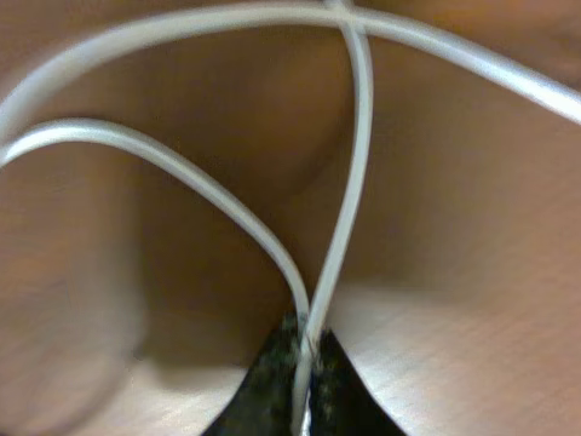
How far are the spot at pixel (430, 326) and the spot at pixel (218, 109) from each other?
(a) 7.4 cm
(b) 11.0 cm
a
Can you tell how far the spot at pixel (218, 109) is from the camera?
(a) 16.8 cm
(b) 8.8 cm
b
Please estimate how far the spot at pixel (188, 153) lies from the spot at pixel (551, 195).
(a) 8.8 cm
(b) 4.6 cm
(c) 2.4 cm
a
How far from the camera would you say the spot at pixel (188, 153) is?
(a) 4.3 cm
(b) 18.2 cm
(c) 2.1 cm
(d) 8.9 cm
d
